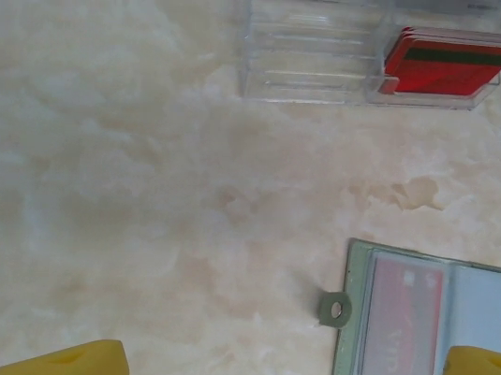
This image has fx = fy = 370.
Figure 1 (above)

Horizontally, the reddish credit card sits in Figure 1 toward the right.
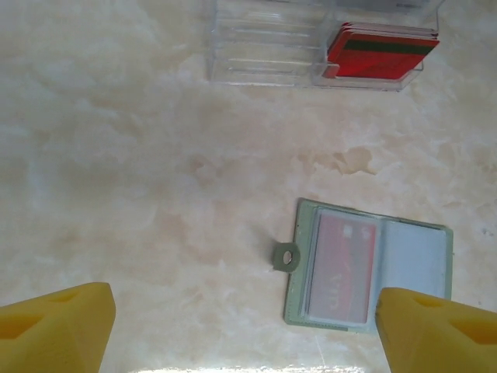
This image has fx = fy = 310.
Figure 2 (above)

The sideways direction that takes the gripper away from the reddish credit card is left.
